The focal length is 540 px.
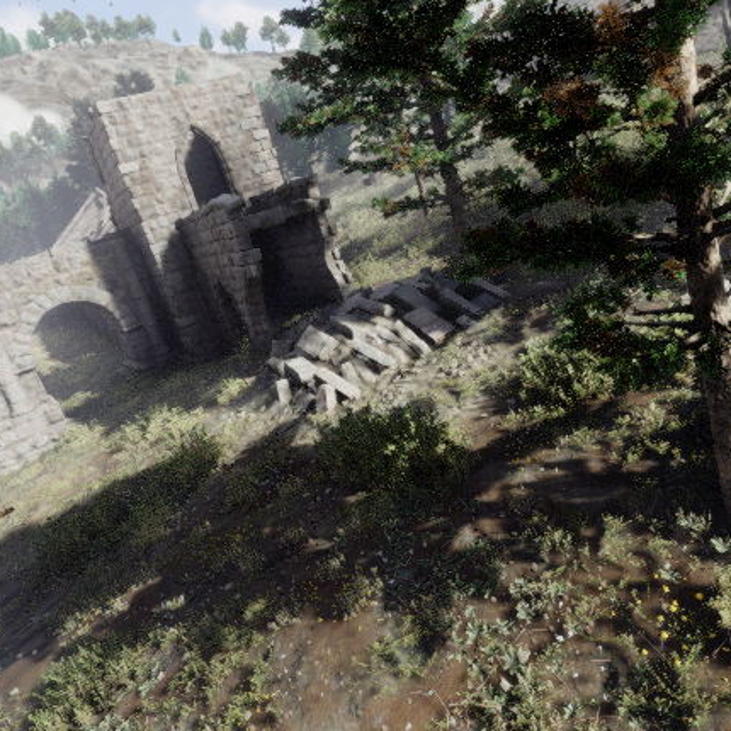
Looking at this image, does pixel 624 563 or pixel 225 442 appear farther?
pixel 225 442

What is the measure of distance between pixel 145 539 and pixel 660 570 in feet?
26.3

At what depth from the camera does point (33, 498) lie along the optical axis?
15.1m

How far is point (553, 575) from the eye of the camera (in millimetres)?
5939

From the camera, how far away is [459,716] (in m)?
4.93

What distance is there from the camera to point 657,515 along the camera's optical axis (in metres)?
6.09

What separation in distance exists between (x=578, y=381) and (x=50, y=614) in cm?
958

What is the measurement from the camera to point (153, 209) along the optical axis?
19087 mm

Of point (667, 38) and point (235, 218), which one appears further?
point (235, 218)

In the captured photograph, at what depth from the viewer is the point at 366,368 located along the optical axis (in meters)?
12.1

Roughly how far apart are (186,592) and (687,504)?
6603 mm

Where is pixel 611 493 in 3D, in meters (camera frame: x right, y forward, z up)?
(2.80, 6.62, -1.47)

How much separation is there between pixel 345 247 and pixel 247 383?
11955 millimetres

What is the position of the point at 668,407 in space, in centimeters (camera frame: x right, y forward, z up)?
(393, 754, -53)

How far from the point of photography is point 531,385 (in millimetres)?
8950

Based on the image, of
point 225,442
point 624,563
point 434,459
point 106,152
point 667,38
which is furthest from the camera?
point 106,152

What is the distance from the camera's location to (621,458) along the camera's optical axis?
6937 mm

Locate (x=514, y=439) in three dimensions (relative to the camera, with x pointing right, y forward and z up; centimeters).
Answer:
(212, 815, -106)

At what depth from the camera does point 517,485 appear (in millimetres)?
7249

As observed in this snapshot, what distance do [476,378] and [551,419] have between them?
2.29 metres

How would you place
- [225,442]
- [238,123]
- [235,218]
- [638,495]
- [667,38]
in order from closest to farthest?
[667,38] < [638,495] < [225,442] < [235,218] < [238,123]

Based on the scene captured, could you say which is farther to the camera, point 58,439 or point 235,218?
point 58,439

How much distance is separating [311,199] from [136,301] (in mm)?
9032
